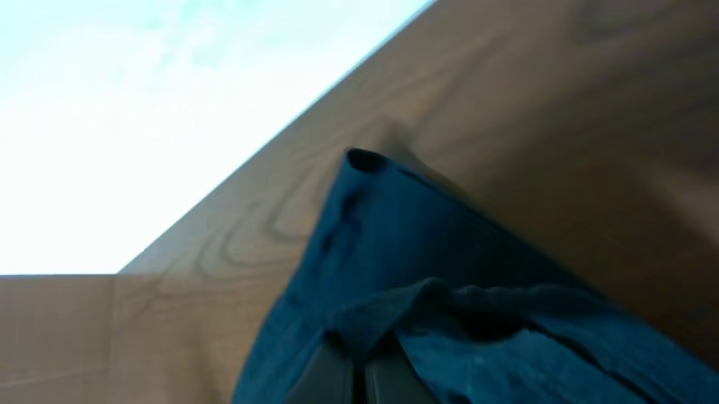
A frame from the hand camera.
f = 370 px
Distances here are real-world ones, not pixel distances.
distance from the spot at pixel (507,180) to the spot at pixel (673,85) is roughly 3.4 in
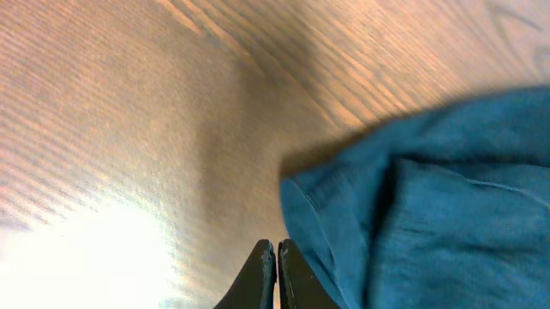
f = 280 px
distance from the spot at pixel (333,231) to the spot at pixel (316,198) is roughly 1.2 in
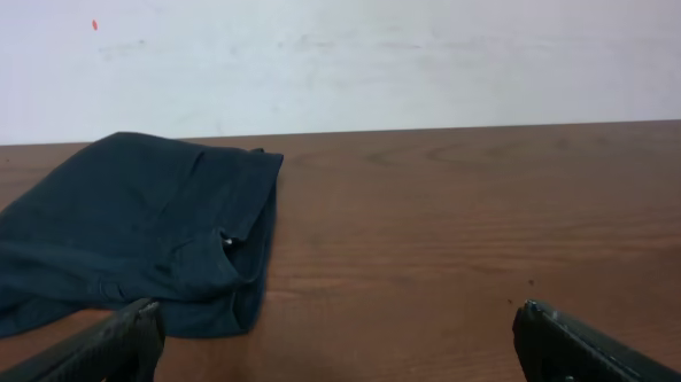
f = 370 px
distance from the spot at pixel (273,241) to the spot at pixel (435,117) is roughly 15.5 in
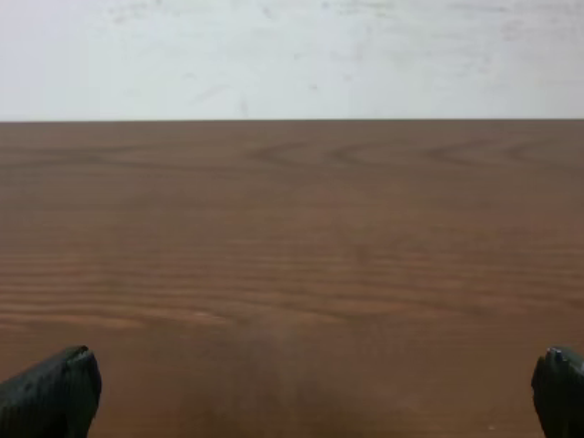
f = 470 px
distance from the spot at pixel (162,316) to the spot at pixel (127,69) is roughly 14.4 in
